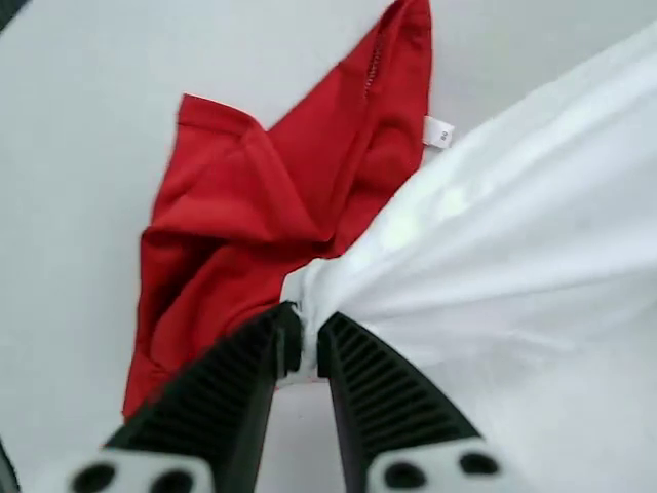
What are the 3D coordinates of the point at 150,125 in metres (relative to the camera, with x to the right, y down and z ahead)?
(-0.127, -0.087, 0.330)

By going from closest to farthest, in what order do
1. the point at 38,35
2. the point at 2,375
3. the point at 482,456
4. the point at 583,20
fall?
the point at 482,456 → the point at 583,20 → the point at 38,35 → the point at 2,375

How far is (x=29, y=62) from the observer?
1.186 feet

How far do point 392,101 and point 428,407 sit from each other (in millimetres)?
206

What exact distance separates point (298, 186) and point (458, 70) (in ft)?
0.363

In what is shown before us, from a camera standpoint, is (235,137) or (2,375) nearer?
(235,137)

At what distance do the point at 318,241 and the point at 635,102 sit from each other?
0.558ft

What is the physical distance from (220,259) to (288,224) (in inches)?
2.27

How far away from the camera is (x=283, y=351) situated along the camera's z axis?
0.119 m

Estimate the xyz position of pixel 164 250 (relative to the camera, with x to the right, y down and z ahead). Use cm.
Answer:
(-10.7, 0.1, 30.3)

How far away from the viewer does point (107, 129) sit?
1.128 ft

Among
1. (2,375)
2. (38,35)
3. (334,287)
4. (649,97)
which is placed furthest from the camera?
(2,375)

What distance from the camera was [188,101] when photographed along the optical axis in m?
0.306

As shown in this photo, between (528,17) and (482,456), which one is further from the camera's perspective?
(528,17)

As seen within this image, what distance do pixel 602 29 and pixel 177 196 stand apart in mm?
262

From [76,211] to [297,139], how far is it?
201 mm

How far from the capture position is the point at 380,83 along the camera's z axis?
0.841 ft

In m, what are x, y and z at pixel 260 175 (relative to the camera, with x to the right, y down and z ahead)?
(-0.042, -0.044, 0.282)

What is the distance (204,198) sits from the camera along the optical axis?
0.950 feet

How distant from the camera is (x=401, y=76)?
259 mm

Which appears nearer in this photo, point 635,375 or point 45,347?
point 635,375

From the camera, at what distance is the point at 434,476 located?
2.85 inches

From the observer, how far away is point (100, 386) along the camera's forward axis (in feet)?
1.241
